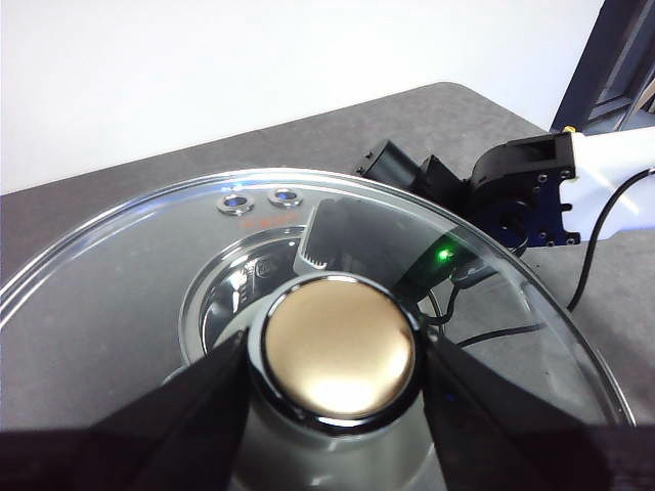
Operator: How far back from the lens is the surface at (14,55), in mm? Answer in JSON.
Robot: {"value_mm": 609}
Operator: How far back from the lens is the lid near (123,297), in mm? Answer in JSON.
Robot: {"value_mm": 175}
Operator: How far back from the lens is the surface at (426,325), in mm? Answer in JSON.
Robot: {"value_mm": 139}
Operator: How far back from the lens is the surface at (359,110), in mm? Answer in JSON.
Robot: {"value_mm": 1033}
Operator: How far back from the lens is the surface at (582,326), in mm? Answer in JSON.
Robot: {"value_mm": 617}
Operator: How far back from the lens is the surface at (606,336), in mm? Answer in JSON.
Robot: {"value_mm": 607}
